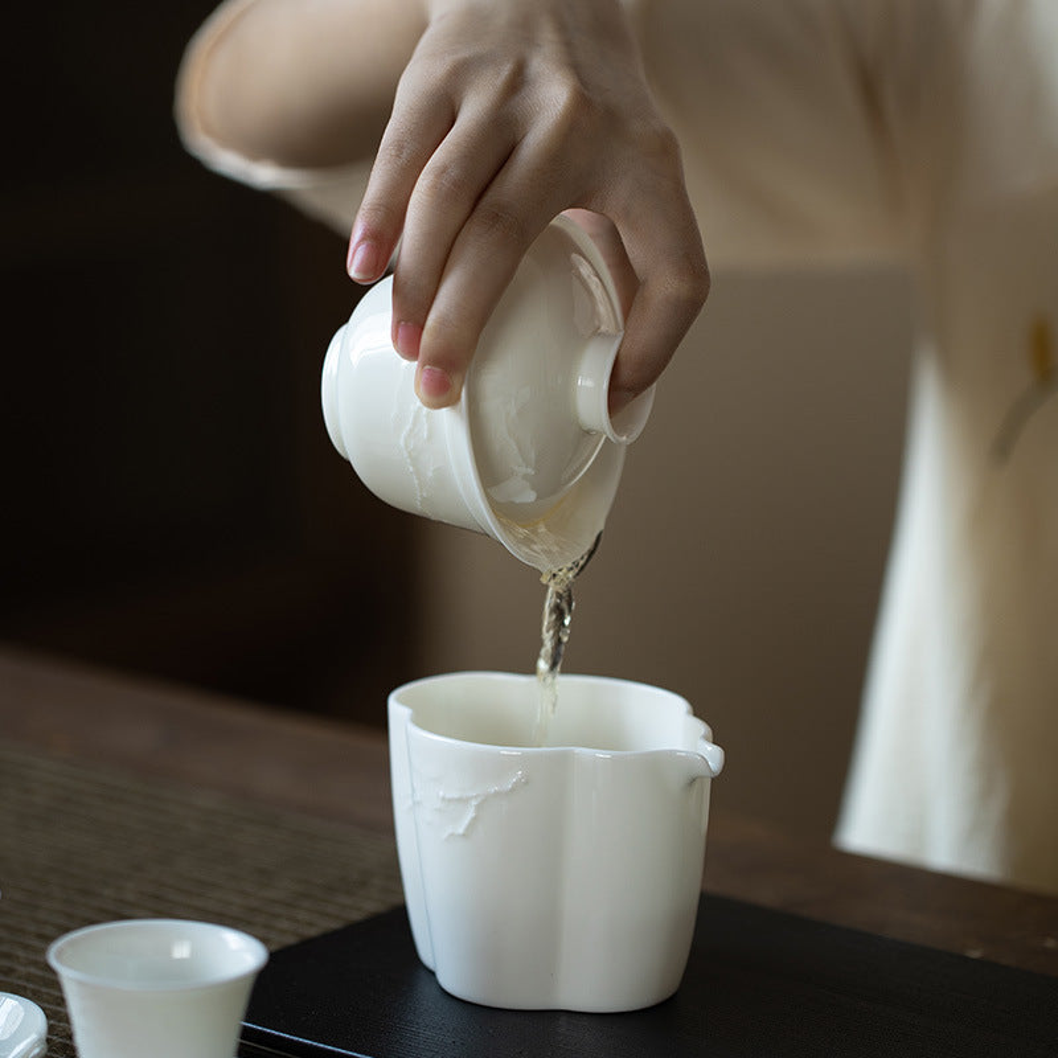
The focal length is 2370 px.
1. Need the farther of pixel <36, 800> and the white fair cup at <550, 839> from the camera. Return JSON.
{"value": "pixel <36, 800>"}
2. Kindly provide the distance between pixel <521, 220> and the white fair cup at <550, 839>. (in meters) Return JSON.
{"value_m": 0.163}
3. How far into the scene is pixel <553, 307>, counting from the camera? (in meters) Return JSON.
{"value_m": 0.622}
